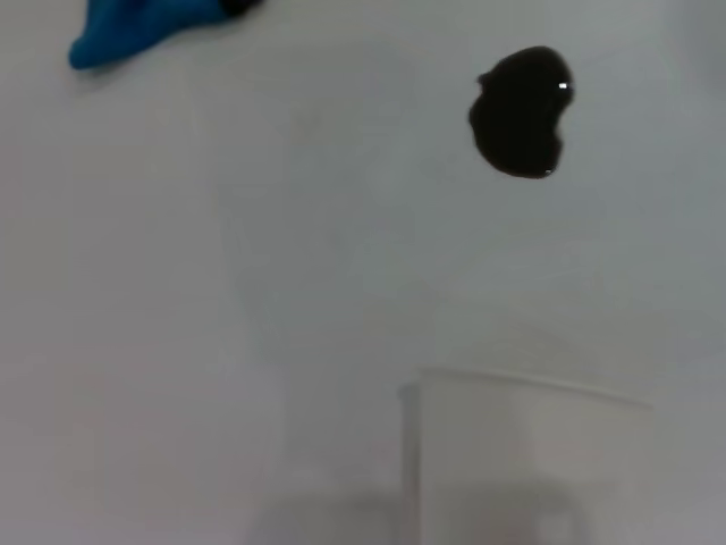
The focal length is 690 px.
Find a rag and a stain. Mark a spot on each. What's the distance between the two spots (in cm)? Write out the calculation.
Rag: at (131, 32), depth ≈ 34.7 cm
Stain: at (522, 111), depth ≈ 28.3 cm
Gap in the image plane ≈ 18.7 cm
Depth gap = 34.7 − 28.3 = 6.4 cm
Straight-line distance = √(gap in the image plane² + depth gap²) = √(18.7² + 6.4²) = 19.8 cm
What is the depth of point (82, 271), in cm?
32.4
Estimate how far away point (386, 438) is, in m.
0.26
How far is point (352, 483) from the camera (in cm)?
25.7
